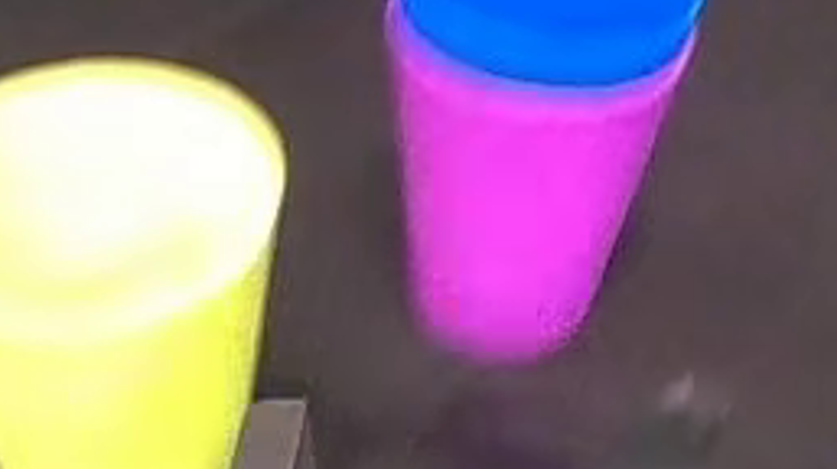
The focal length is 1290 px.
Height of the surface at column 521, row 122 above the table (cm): 8
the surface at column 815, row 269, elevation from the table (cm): 0
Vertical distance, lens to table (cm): 23
